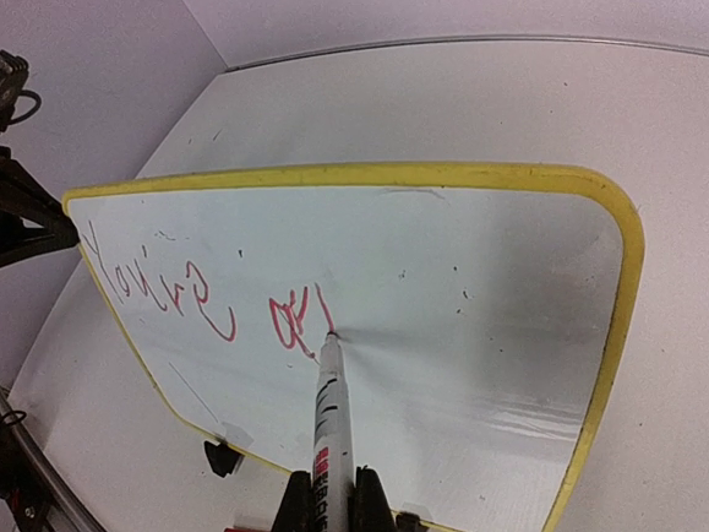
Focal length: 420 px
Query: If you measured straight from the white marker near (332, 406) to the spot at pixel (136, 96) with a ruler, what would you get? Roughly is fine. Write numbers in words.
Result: seventy-two centimetres
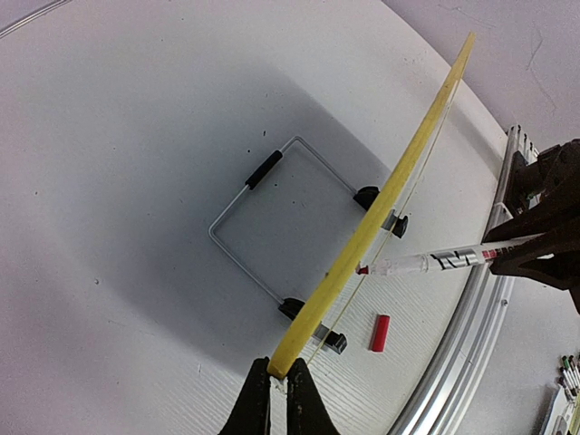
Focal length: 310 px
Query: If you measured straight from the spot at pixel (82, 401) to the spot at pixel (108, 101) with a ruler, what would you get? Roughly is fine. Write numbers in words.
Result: thirty centimetres
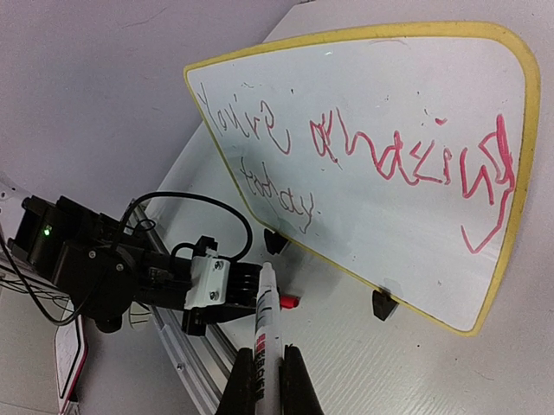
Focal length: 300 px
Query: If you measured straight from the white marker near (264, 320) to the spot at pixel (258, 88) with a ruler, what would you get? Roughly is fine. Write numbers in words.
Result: fifteen centimetres
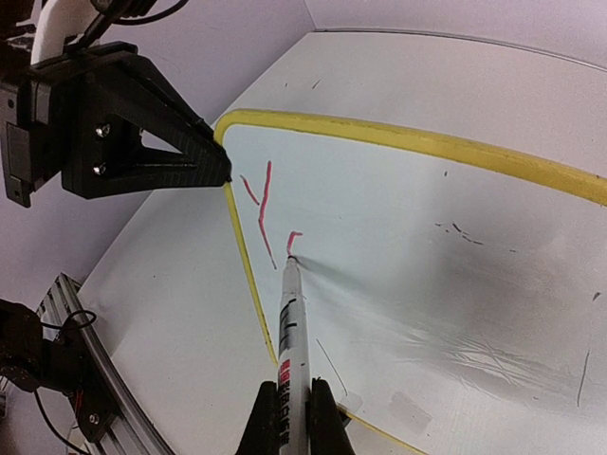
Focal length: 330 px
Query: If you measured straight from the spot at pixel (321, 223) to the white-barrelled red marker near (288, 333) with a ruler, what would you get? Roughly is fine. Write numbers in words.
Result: five centimetres
